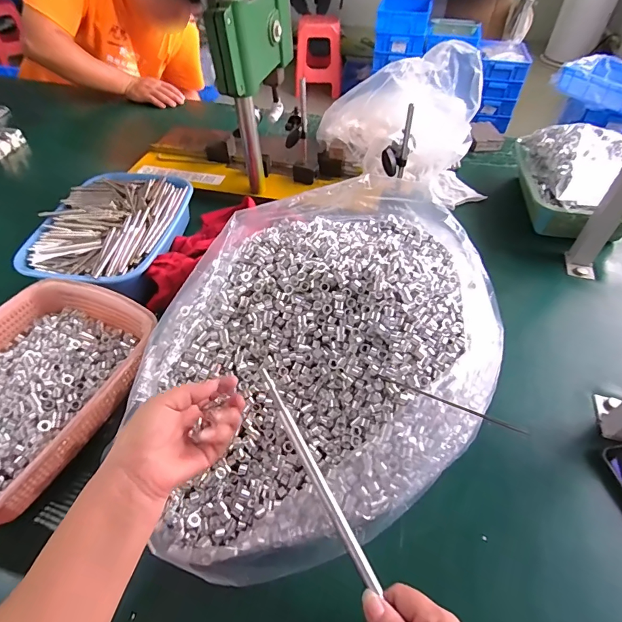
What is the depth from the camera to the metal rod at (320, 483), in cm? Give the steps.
Opposite edges: (261, 368), (381, 597)
Real size across the line of sight ≈ 23.3 cm
Size in the image = sqrt((381 - 261)^2 + (597 - 368)^2) = 259 px
Focal length ≈ 400 px
Distance = focal length * real size / size in the image = 400 * 23.3 / 259 = 36.0 cm
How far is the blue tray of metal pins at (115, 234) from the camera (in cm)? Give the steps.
Opposite edges: (14, 266), (191, 186)
Real size across the line of sight ≈ 33.1 cm
Size in the image = sqrt((191 - 14)^2 + (266 - 186)^2) = 194 px
Distance = focal length * real size / size in the image = 400 * 33.1 / 194 = 68.2 cm
